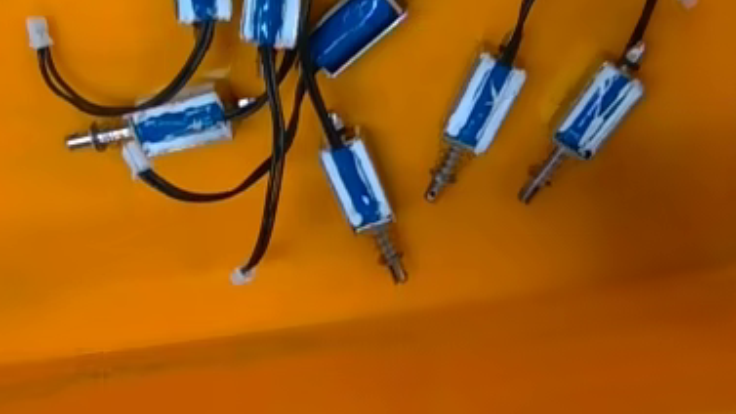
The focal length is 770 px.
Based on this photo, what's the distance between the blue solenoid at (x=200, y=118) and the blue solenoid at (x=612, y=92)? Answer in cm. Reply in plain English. Straight-line distance, the blue solenoid at (x=200, y=118) to the blue solenoid at (x=612, y=92): 12.1 centimeters.
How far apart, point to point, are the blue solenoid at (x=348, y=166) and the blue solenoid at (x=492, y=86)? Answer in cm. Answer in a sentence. The vector from the blue solenoid at (x=348, y=166) to the blue solenoid at (x=492, y=86) has a length of 5.0 centimeters.
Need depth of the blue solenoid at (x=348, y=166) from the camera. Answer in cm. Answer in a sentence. The distance between the lens and the blue solenoid at (x=348, y=166) is 23.3 centimeters.
